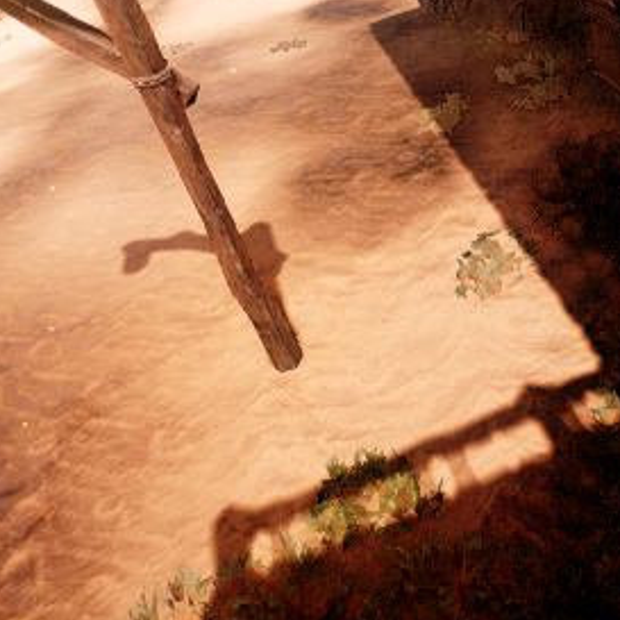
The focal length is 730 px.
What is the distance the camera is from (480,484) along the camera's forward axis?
13.5 ft

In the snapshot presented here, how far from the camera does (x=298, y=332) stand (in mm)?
5722

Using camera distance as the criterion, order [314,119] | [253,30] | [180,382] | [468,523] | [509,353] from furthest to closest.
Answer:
[253,30] > [314,119] > [180,382] > [509,353] > [468,523]

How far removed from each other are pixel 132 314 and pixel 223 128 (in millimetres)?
3616

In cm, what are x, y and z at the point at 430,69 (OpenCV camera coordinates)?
(152, -307, 882)

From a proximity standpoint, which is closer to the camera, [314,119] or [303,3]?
[314,119]

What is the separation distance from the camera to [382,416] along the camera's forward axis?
15.6 feet

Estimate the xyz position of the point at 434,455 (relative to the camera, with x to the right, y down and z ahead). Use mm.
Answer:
(752, 814, 4379)

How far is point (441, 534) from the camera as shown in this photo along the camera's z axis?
3863mm

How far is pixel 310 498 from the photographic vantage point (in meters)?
4.53

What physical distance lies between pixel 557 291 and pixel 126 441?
3.12 m

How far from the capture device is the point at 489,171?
6496 millimetres

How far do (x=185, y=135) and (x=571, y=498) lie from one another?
2917mm

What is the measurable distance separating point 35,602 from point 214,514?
1024 millimetres

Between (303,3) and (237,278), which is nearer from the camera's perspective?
(237,278)

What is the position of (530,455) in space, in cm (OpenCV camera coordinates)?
(125, 80, 413)

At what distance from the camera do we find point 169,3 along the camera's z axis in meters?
16.5

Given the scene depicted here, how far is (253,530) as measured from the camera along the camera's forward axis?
4505 mm

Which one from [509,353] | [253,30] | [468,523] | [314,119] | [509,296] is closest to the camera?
[468,523]

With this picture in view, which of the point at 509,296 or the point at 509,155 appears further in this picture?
the point at 509,155

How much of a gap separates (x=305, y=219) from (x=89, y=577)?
11.2 ft

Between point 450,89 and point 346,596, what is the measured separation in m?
5.92

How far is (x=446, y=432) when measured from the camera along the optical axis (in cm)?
445
